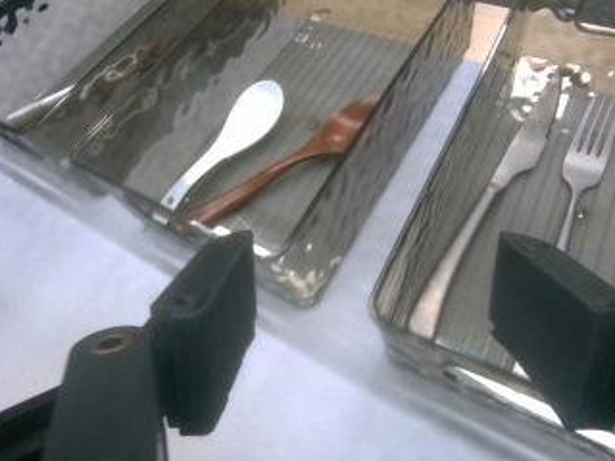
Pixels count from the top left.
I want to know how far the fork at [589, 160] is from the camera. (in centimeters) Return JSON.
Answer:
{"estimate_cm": 25.6}
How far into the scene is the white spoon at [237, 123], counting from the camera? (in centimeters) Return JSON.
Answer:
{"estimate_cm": 31.6}
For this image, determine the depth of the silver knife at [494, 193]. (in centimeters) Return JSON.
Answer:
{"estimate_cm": 25.9}
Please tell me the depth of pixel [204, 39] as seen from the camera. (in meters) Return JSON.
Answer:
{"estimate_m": 0.298}
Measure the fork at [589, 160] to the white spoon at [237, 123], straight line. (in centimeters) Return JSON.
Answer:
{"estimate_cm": 24.3}
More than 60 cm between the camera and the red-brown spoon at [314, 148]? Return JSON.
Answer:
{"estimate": false}
